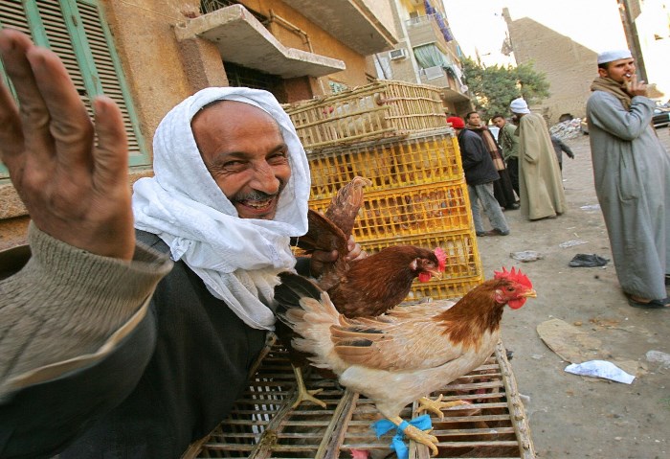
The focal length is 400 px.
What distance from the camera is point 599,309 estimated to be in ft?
13.1

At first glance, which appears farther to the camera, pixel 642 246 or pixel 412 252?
pixel 642 246

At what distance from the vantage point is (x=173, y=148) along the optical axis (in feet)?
4.94

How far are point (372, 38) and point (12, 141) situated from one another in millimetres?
11399

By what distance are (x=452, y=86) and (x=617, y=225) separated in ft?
73.6

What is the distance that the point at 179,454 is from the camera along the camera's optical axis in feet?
4.33

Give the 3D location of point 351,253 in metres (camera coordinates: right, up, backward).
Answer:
(0.10, -0.15, -2.44)

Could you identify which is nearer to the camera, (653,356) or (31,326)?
(31,326)

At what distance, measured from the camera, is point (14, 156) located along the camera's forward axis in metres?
0.63

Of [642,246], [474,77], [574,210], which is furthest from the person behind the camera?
[474,77]

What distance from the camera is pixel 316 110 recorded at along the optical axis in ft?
10.8

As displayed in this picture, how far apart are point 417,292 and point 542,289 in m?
2.16

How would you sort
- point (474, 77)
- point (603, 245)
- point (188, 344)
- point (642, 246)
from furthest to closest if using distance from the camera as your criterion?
point (474, 77), point (603, 245), point (642, 246), point (188, 344)

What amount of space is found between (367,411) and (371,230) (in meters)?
2.06

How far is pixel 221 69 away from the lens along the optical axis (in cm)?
479

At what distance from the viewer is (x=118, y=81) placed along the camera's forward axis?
3.76m

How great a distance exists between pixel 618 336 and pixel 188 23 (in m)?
5.27

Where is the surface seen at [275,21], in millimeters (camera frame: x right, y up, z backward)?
(-993, 3449, -6688)

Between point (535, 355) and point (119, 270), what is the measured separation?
3600 mm

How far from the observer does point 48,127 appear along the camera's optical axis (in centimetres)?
60

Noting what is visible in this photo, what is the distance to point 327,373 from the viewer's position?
1.67 metres

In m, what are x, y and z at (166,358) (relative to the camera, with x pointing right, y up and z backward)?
(-0.52, -0.40, -1.23)
